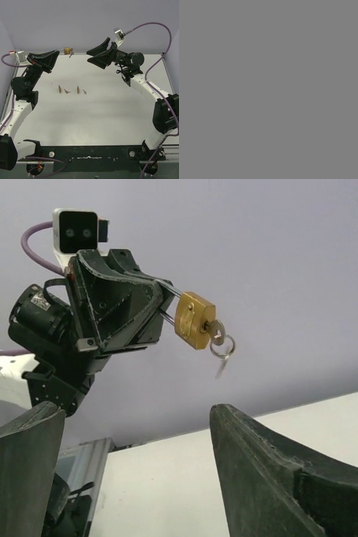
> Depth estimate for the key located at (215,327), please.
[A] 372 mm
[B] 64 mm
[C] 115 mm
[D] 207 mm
D
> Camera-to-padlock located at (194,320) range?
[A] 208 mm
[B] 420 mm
A
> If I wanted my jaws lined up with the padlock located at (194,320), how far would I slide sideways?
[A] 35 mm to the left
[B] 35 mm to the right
B
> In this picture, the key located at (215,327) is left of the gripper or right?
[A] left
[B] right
B
